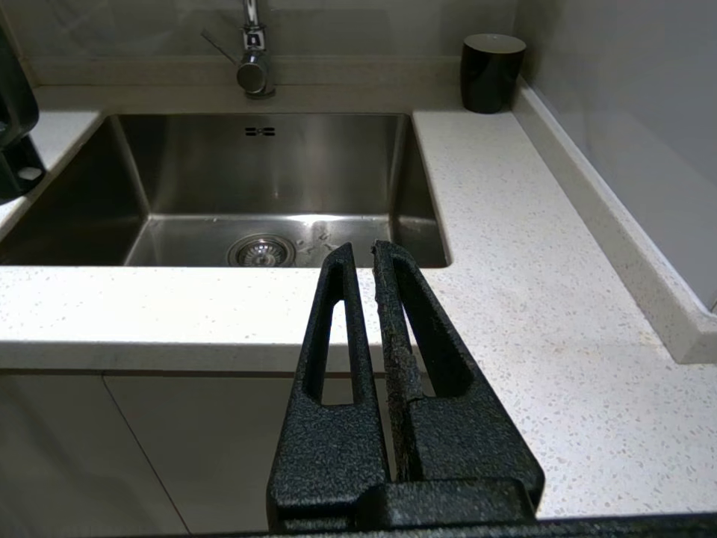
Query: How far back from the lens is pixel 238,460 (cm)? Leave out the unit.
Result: 59.3
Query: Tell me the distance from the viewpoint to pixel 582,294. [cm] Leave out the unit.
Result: 48.0
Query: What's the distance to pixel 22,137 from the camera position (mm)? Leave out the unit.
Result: 522
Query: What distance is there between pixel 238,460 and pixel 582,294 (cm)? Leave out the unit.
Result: 43.9
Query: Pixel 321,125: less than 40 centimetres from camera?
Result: no
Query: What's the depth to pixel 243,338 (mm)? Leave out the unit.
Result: 422
